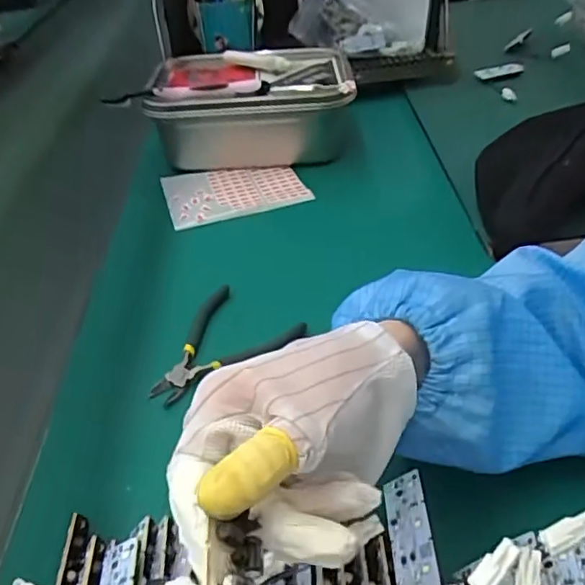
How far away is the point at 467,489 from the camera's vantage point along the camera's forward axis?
34.0 cm

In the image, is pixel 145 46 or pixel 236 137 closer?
pixel 236 137

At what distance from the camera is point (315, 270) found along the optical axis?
73.5 centimetres

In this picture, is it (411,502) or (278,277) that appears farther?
(278,277)

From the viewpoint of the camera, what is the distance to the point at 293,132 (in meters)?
0.645

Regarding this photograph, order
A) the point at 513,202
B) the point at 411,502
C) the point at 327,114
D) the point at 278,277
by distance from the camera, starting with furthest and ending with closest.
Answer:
the point at 278,277 → the point at 327,114 → the point at 513,202 → the point at 411,502

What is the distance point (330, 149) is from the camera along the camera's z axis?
2.187ft

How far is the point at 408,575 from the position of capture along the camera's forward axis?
279 mm

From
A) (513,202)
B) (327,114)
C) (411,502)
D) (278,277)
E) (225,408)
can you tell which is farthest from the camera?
(278,277)

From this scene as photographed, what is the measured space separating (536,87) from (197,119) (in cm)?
48.3

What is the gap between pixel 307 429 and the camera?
21.1cm

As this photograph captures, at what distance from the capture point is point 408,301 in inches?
11.14

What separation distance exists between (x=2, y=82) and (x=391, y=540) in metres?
1.039

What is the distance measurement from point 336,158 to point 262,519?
53.1 centimetres

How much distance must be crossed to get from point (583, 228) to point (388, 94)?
0.384 metres

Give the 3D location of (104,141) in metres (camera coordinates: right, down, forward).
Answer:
(-0.223, -0.179, 0.669)

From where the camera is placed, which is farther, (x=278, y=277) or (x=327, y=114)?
(x=278, y=277)

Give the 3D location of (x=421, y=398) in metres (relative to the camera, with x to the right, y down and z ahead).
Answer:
(0.062, 0.050, 0.269)

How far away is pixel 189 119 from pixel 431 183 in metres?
0.312

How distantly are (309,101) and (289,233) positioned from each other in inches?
5.73

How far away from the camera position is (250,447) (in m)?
0.201

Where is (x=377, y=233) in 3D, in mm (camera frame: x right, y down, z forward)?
(110, -76, 730)

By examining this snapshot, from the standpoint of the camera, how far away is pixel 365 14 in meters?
0.834
